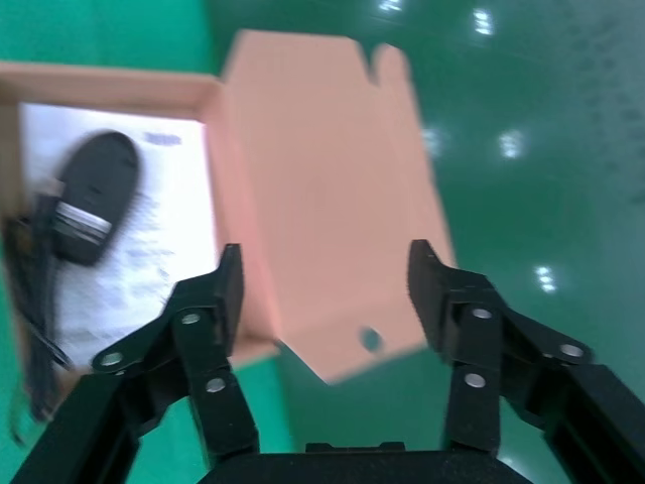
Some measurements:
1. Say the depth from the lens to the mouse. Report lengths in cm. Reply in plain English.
The mouse has a depth from the camera of 34.0 centimeters.
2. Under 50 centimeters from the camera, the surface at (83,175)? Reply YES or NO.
YES
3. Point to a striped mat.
I'd need a view that shows the striped mat, and this one doesn't.
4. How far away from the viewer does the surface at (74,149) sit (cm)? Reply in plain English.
The distance from the camera to the surface at (74,149) is 34.2 centimeters.
